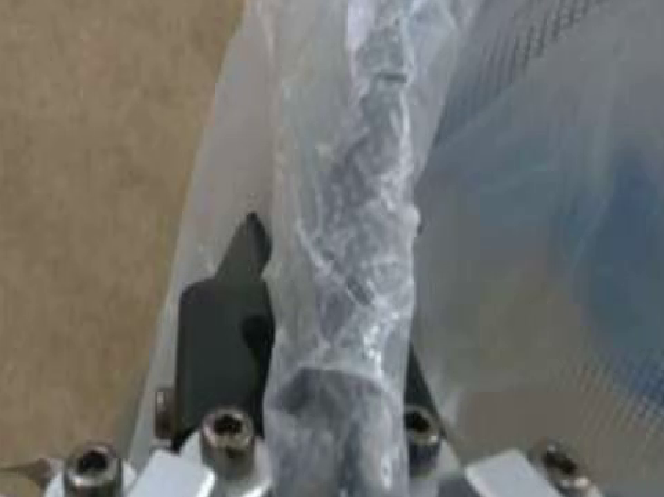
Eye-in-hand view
The distance from the camera to pixel (460,372) is 9.5 inches.
Out of pixel (61,151) and pixel (534,178), closest to the camera is pixel (534,178).
Comparing pixel (599,232) and pixel (0,381), the smaller distance from the camera belongs to pixel (599,232).
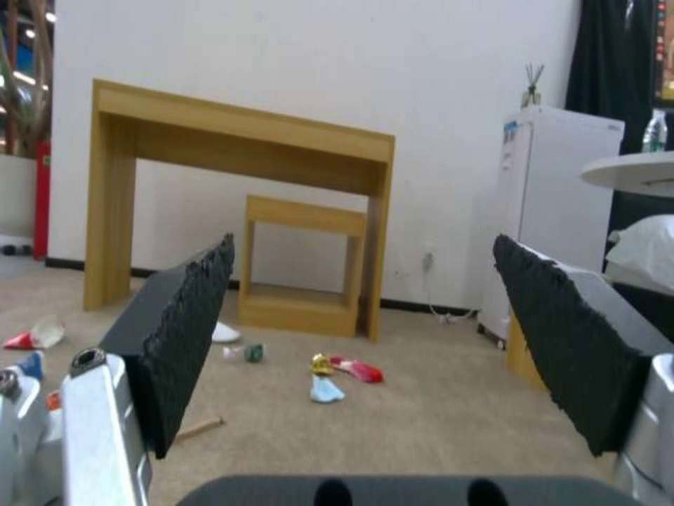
The distance from the camera to pixel (293,192) is 87.5 inches.
Out of pixel (557,152) and pixel (150,201), closest to the camera is pixel (557,152).
Comparing pixel (121,128) and pixel (568,24), the smaller distance from the camera belongs to pixel (121,128).
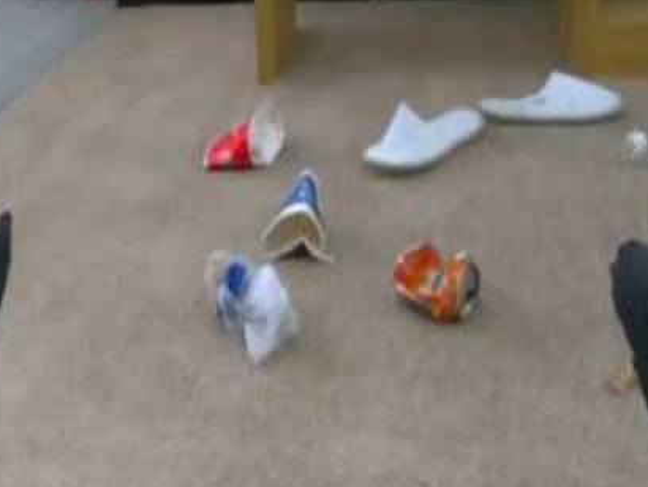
The distance from the camera to pixel (89,394) is 32.7 inches.
Out of pixel (558,419) and pixel (591,162), closest to the camera is pixel (558,419).
Comparing pixel (452,358) and pixel (26,464), the smaller distance from the camera belongs to pixel (26,464).
